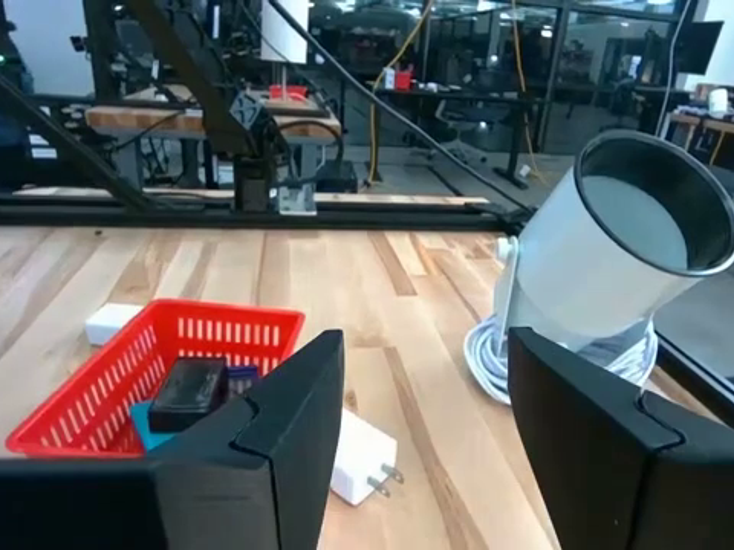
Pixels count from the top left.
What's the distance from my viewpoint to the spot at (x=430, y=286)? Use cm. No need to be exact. 56 centimetres, roughly.
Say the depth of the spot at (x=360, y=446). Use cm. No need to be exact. The camera is 29 centimetres from the spot at (x=360, y=446).
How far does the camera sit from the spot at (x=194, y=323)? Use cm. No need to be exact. Maybe 37 centimetres.
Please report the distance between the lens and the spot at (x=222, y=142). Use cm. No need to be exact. It's about 61 centimetres away.
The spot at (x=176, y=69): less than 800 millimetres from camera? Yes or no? yes
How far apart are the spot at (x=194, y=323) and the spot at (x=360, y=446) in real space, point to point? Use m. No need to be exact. Roughly 0.16 metres in a straight line.
